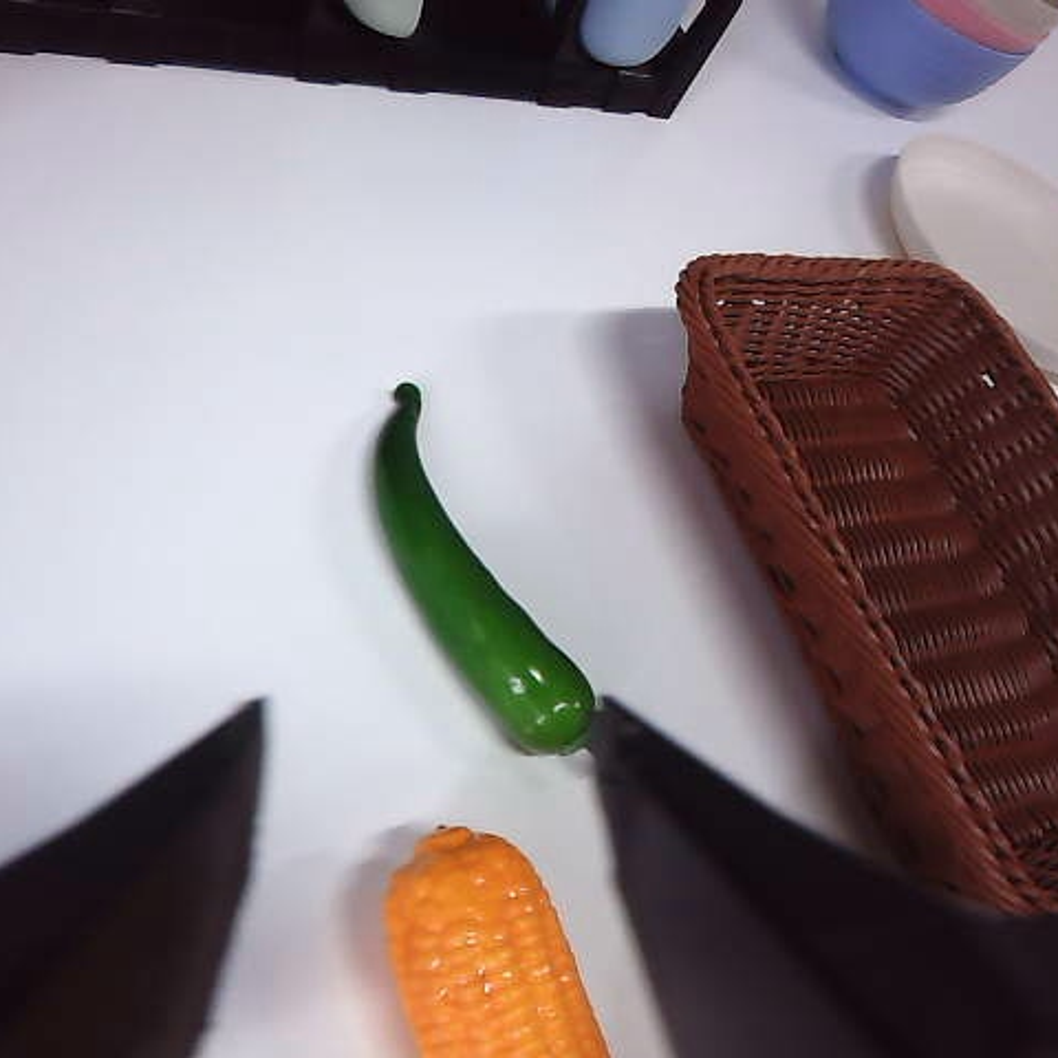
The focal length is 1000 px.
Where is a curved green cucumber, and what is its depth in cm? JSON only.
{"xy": [463, 587], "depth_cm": 34.7}
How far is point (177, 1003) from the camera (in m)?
0.099
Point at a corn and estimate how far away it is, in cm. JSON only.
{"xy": [486, 946], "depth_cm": 25.7}
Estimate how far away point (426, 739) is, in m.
0.345
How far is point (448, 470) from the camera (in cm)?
41.0
